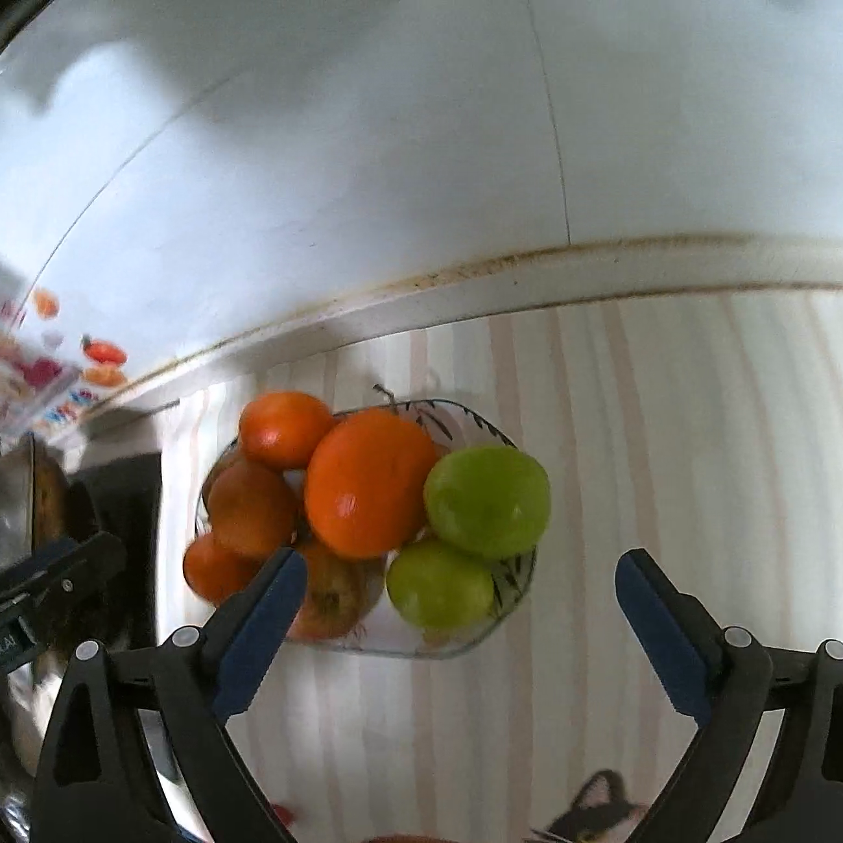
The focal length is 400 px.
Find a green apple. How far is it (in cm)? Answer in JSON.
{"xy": [489, 502], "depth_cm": 17.5}
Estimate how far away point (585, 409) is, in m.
0.25
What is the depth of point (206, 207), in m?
0.18
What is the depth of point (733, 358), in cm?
23.1
